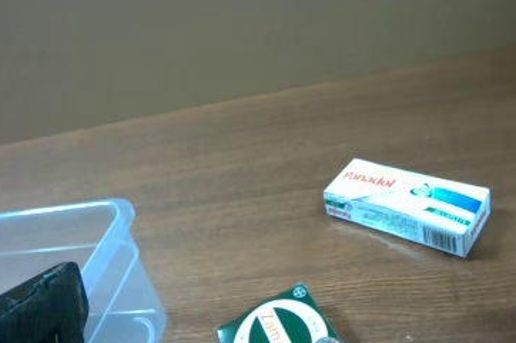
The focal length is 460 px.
Question: how far to strafe and how far to raise or lower to aim at the green Zam-Buk box near (281, 342)
Answer: Left 0.022 metres, down 0.153 metres

Question: Estimate depth: the green Zam-Buk box near (281, 342).
Answer: 0.261 metres

